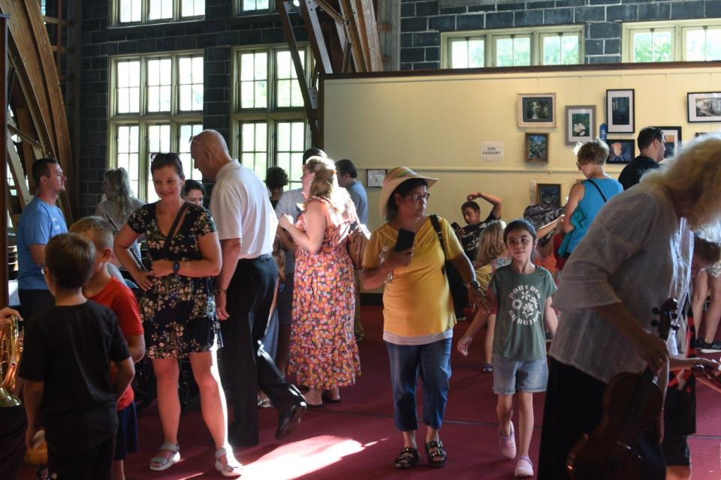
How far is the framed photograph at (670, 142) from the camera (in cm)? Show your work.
Endpoints: (666, 126), (670, 157)
Real size ≈ 34.8 cm
Size in pixels = √((670 − 666)² + (157 − 126)²) = 31 px
Focal length ≈ 800 px
Distance from the camera = focal length × real size ÷ size in pixels = 800 × 34.8 ÷ 31 = 898.1 cm
